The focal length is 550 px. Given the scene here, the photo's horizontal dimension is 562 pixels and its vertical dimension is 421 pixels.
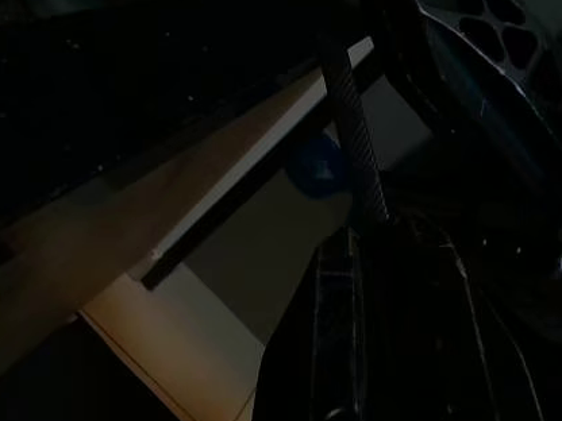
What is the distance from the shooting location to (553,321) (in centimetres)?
13.8

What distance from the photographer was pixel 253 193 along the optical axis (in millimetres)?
982

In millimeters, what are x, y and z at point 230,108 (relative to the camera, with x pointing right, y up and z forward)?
(-29, 59, 316)

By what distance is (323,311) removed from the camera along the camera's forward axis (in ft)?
0.266

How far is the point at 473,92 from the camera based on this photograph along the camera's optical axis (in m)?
0.094

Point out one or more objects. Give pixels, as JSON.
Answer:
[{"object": "rod", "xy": [328, 47]}]

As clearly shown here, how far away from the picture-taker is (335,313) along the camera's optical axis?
0.080m

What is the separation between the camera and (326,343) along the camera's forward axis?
7.6cm

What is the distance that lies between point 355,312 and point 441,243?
0.022 meters

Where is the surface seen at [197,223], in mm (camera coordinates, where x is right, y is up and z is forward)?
(-149, -21, 1012)

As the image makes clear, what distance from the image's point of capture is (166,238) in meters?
1.011

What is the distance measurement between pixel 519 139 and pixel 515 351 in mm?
51

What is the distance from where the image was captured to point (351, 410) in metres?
0.068
